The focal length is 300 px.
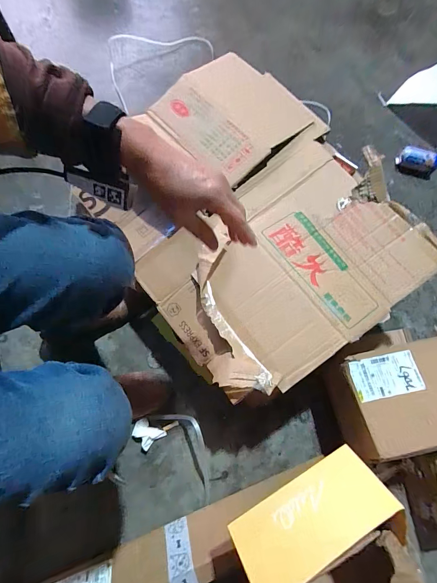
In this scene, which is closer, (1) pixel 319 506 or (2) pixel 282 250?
(1) pixel 319 506

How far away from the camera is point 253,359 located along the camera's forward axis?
514 mm

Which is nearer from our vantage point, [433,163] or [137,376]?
[137,376]

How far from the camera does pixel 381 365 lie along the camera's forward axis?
56.8 centimetres

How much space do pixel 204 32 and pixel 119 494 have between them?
1.44 metres

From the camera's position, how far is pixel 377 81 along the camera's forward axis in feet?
3.30

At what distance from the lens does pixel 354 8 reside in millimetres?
1051

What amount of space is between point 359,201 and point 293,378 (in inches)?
15.38

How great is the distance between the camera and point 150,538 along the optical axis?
57.8 centimetres

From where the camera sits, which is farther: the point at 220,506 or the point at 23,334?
the point at 23,334

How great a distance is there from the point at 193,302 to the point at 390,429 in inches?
17.06

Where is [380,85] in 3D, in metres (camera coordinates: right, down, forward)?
(0.520, -0.656, 0.999)

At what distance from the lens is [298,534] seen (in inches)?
15.50

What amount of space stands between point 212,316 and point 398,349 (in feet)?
1.22

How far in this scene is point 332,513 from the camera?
39.9 cm

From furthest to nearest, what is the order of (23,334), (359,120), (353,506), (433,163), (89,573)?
(359,120) > (433,163) > (23,334) > (89,573) > (353,506)

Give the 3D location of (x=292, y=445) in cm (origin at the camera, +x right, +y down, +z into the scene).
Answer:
(17.3, 36.2, 67.8)

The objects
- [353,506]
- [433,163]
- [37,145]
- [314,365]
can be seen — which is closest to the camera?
[37,145]

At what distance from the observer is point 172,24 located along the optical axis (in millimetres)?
1153

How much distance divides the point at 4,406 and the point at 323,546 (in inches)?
16.46

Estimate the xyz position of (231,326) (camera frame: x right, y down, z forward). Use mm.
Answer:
(25, 66, 548)

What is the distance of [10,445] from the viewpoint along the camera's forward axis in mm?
245

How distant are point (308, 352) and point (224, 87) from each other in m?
0.64
